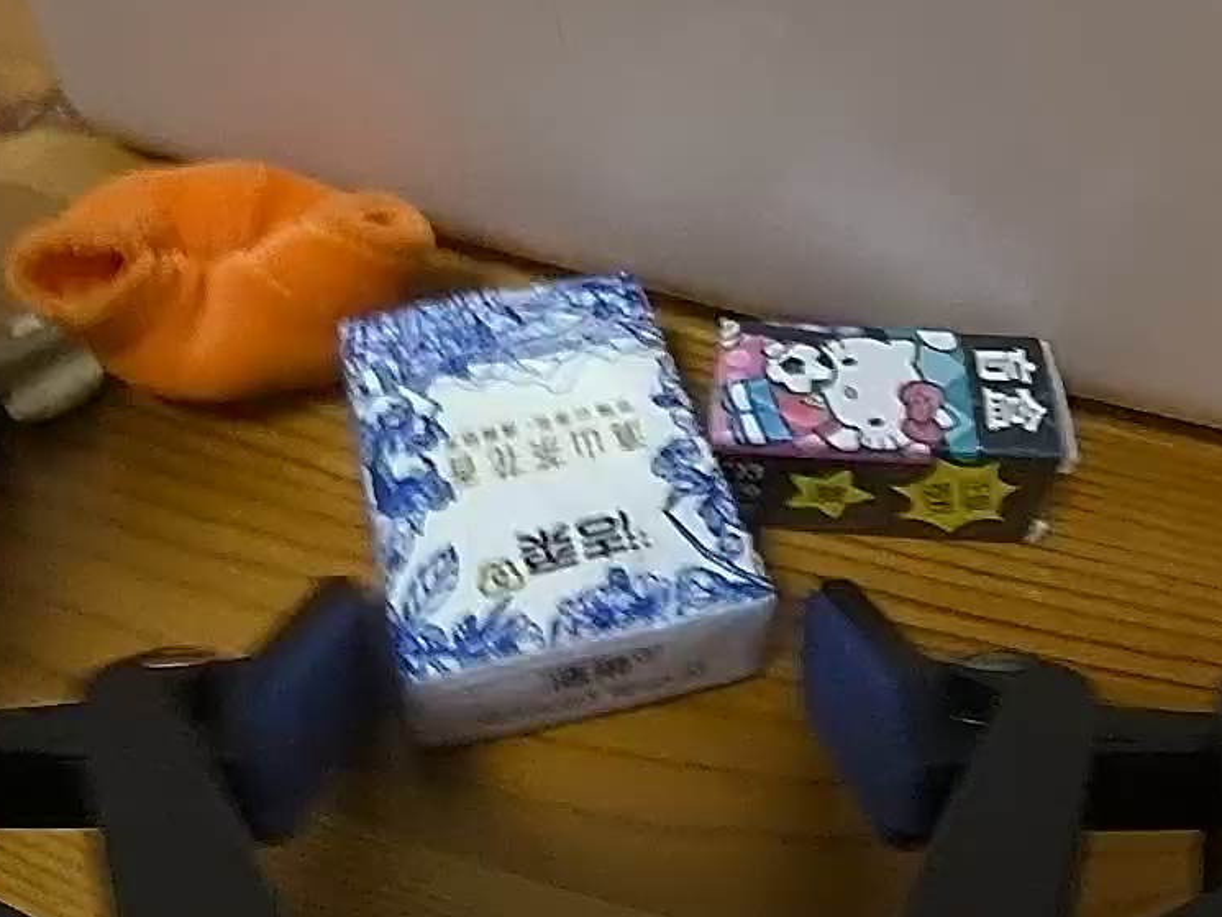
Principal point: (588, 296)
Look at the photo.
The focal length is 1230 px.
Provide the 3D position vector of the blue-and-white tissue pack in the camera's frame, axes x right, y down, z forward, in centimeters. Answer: (-0.6, 2.7, 15.2)
